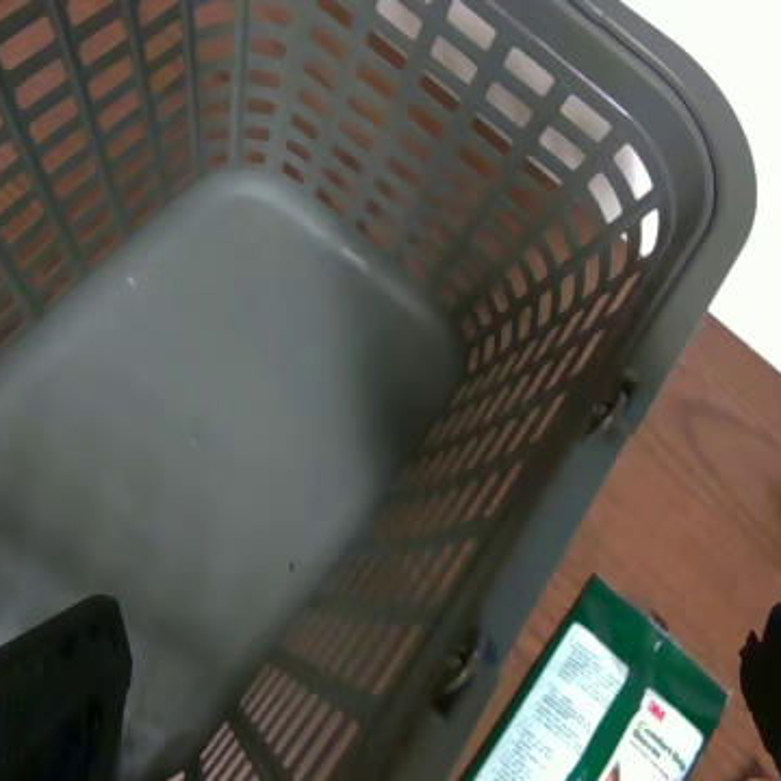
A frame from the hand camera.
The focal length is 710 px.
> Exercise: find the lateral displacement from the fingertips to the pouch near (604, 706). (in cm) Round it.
Right 11 cm
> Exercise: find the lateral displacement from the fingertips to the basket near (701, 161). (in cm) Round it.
Right 10 cm
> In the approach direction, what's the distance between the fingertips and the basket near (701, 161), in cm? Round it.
23 cm
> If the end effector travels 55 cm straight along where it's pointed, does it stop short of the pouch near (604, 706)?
No
